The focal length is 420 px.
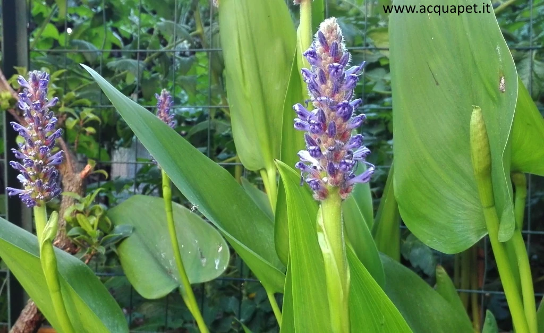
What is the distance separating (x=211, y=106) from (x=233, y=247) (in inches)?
21.1

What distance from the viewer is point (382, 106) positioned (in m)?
0.99

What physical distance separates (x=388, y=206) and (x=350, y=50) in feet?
1.57

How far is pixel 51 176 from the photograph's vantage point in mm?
451

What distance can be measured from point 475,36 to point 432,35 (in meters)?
0.04

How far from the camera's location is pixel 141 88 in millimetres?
1031

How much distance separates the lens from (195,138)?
1.04 metres

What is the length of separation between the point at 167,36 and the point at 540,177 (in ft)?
3.14

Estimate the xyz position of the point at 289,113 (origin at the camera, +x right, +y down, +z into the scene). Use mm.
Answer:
(19, -58, 464)

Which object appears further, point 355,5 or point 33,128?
point 355,5

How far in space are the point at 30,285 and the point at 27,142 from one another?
17 centimetres

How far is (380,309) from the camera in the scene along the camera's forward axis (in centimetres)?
33

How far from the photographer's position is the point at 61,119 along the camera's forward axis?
0.85 metres

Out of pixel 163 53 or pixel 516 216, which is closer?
pixel 516 216

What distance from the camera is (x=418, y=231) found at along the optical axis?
0.46m

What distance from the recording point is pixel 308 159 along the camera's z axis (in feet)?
0.91

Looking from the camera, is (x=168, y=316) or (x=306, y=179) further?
(x=168, y=316)

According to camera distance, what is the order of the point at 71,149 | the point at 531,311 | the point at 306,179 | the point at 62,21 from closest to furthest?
the point at 306,179, the point at 531,311, the point at 71,149, the point at 62,21

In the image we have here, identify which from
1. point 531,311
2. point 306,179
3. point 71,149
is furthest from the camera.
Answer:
point 71,149

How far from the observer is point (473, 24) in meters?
0.43

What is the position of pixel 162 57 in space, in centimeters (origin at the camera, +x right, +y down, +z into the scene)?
(-26, -26, 100)

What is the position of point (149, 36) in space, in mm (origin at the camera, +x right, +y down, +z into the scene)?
(-319, -339, 1093)

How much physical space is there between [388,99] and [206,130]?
17.9 inches
